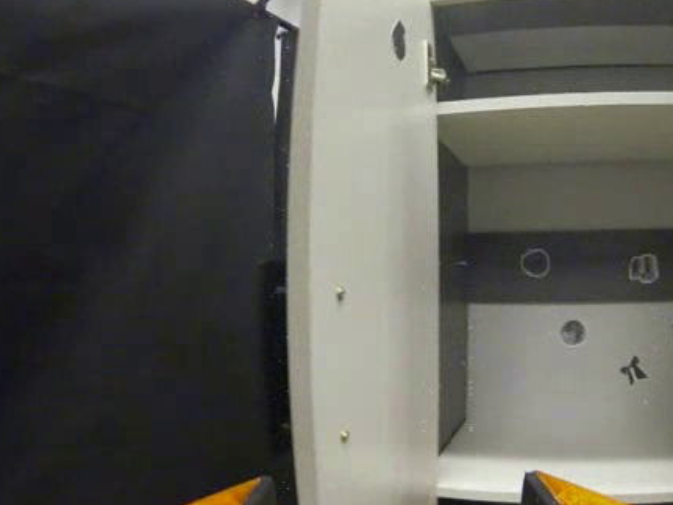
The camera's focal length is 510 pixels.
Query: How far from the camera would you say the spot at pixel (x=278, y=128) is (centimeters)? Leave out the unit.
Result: 118
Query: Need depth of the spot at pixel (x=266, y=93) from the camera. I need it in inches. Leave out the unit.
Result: 45
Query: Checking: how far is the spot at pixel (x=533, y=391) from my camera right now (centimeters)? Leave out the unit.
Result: 69
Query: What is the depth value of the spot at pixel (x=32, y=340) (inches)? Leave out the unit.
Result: 28
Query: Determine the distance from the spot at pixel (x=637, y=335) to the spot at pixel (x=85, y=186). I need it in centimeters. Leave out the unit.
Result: 93
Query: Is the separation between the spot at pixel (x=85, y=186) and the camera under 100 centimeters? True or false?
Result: true
